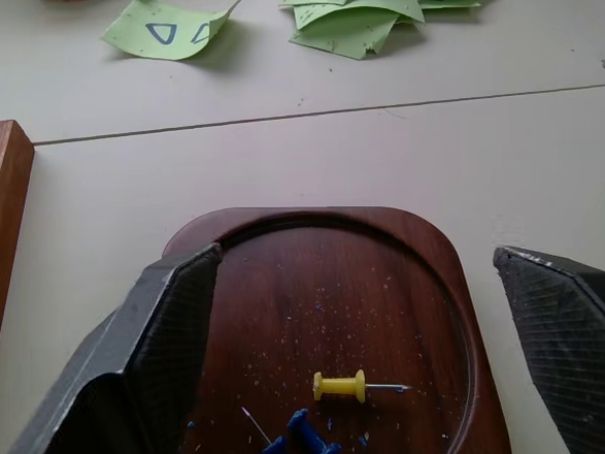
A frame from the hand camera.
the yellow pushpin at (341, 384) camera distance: 4.4 inches.
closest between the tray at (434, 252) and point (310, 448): Point (310, 448).
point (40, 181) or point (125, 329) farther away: Point (40, 181).
